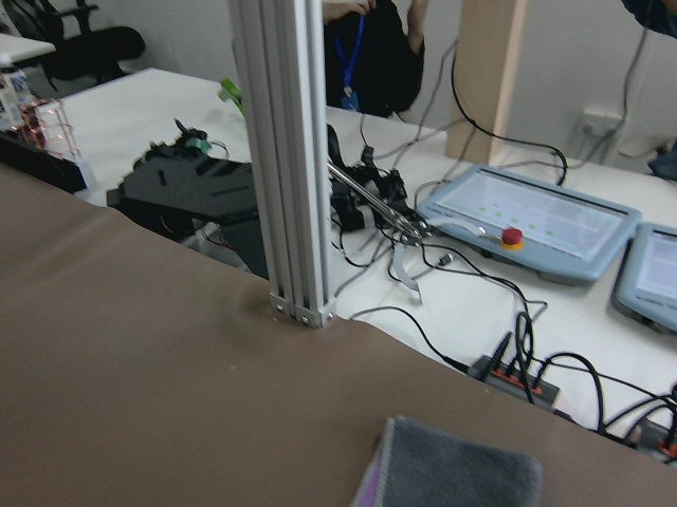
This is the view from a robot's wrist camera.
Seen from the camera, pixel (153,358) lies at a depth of 48.9 cm.
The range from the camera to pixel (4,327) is 53.2 cm.
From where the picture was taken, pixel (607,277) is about 69.8 cm away.
